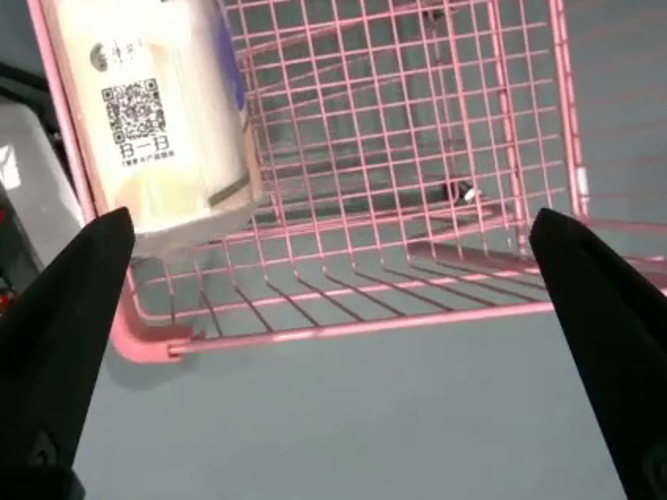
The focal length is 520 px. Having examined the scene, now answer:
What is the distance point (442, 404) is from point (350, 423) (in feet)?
0.632

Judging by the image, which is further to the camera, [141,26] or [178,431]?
[178,431]

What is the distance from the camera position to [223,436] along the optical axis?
3.333 feet

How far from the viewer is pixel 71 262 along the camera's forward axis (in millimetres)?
98

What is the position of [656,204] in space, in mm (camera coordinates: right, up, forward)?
(655, 94, 1121)

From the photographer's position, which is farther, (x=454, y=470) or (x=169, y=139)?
(x=454, y=470)

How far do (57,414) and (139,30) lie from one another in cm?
20.2

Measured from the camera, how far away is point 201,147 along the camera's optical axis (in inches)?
9.75

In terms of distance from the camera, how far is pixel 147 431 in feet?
3.242

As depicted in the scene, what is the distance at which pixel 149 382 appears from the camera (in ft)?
3.183

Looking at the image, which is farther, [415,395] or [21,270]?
[415,395]

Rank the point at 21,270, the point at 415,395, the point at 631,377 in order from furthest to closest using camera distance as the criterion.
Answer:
1. the point at 415,395
2. the point at 21,270
3. the point at 631,377

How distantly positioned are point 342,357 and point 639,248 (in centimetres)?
66.3

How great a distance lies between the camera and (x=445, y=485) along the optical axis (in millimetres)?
1118

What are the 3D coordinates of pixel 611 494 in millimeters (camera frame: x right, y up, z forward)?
(605, -539, 1204)

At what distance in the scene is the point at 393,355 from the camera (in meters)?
1.050

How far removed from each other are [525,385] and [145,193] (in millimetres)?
1047

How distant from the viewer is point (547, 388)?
1.129 metres

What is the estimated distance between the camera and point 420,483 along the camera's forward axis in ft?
3.628

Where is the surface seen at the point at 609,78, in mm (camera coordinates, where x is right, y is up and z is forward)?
(542, 342, 1077)

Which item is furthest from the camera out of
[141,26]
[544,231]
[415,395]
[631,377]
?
[415,395]

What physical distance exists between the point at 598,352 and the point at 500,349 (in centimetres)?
105.3

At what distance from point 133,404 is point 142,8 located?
90.1 centimetres
